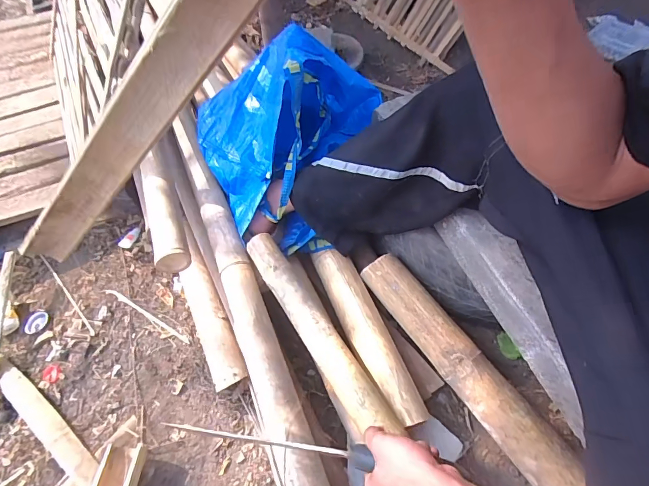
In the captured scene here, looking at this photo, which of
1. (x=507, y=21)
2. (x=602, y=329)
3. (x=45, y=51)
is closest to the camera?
(x=507, y=21)

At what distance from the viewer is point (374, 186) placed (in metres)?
0.64

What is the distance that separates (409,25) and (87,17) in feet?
3.24

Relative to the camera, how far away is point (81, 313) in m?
0.84

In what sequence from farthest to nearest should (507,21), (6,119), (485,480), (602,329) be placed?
(6,119), (485,480), (602,329), (507,21)

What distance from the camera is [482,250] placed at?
1.829 feet

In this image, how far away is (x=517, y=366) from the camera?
71.9 centimetres

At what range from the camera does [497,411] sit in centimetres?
60.3

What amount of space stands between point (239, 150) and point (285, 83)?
20.3cm

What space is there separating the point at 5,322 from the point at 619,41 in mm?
1870

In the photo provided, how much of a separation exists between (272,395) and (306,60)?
1.802 ft

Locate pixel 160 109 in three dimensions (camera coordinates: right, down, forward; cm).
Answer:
(-11.8, -9.6, 27.7)

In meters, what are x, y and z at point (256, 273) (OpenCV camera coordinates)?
(-0.127, 0.057, 0.721)

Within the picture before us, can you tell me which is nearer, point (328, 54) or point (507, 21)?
point (507, 21)

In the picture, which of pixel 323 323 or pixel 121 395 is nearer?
pixel 323 323

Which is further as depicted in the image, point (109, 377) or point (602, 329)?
point (109, 377)

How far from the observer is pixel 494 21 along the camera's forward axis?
0.22m

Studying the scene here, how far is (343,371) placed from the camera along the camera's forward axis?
60.6 centimetres

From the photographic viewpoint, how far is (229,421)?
2.283 feet

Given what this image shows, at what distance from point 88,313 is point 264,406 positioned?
1.695 ft

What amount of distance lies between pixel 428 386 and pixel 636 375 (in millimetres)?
369

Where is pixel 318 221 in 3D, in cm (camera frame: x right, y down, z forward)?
(-1.2, -4.0, 72.3)

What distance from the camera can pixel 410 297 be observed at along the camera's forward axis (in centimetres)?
69.1
